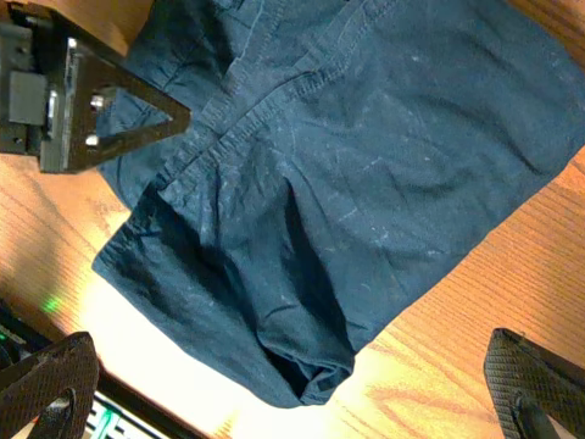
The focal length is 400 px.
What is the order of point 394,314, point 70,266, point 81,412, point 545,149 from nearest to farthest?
point 81,412 < point 545,149 < point 394,314 < point 70,266

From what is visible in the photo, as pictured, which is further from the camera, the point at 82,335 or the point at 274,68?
the point at 274,68

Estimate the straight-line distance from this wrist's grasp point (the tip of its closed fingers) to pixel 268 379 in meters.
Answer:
0.26

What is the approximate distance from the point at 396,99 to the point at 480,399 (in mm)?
259

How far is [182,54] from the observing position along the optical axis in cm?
30.3

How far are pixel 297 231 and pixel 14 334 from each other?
322mm

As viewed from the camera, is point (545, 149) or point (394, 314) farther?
point (394, 314)

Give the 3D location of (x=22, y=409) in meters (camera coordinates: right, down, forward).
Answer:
(-0.050, 0.035, 0.072)

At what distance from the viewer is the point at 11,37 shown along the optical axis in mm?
184

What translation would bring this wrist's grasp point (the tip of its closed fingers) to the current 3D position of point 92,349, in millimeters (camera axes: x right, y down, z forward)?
(-48, -3, 1)

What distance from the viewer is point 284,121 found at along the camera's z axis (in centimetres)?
30.0

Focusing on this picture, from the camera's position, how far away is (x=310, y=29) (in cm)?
28.0

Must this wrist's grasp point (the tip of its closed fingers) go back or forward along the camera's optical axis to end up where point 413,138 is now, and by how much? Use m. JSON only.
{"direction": "forward", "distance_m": 0.181}

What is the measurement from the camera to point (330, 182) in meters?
0.30

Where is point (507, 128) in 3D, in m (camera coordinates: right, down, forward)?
(0.140, -0.059, 0.257)

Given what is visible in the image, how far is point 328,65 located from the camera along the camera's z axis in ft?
0.93

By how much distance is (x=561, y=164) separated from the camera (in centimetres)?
25.8

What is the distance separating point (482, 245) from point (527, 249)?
1.24 inches

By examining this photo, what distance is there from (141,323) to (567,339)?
1.220 feet

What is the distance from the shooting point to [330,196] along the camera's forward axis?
307 millimetres

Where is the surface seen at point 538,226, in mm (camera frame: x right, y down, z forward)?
(179, 5, 288)

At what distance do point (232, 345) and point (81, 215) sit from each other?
0.618 feet

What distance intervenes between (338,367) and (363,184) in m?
0.15

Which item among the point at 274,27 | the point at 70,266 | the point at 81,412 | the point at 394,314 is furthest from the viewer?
the point at 70,266

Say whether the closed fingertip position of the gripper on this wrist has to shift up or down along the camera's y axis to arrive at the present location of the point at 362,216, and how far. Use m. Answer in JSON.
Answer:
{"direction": "up", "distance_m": 0.037}

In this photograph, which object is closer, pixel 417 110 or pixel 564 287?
pixel 417 110

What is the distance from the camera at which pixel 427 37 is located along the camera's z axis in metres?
0.26
